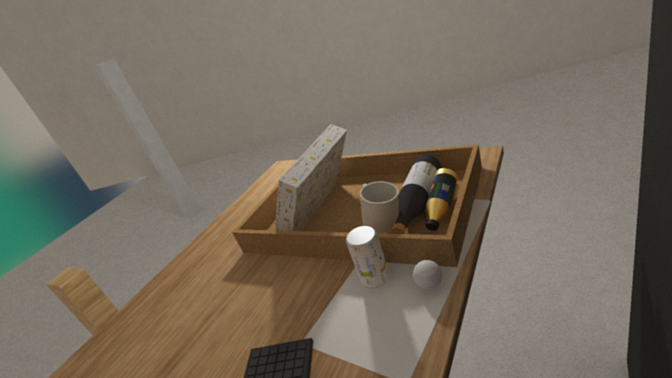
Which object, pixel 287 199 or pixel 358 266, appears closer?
pixel 358 266

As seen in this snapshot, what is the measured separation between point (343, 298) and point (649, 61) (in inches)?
34.83

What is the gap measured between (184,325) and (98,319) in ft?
3.703

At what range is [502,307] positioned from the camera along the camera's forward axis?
5.886 feet

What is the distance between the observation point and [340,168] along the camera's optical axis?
4.263 ft

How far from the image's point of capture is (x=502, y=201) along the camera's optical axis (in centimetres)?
244.5

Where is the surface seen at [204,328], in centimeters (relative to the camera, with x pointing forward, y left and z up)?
(89.6, 30.2, -32.1)

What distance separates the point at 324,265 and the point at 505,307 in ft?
3.980

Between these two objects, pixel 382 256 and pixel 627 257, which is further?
pixel 627 257

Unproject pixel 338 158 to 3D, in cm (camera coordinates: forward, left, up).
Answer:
(119.8, -0.8, 9.3)

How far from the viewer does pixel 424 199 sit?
972 millimetres

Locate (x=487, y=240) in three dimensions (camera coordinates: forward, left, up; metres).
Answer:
(2.195, -0.850, -0.289)

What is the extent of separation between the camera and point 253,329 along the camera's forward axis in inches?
33.25

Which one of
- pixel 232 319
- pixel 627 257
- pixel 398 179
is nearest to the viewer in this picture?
pixel 232 319

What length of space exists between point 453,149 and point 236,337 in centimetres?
73.8

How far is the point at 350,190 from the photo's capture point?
1.220 metres

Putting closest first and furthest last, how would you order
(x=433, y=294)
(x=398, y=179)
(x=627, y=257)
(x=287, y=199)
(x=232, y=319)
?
(x=433, y=294) < (x=232, y=319) < (x=287, y=199) < (x=398, y=179) < (x=627, y=257)

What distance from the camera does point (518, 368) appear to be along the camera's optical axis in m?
1.539

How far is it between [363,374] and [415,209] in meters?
0.416

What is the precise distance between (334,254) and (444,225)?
0.273 m

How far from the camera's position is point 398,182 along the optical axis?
3.845ft

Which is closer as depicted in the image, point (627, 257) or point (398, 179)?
point (398, 179)

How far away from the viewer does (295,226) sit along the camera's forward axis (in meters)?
1.040
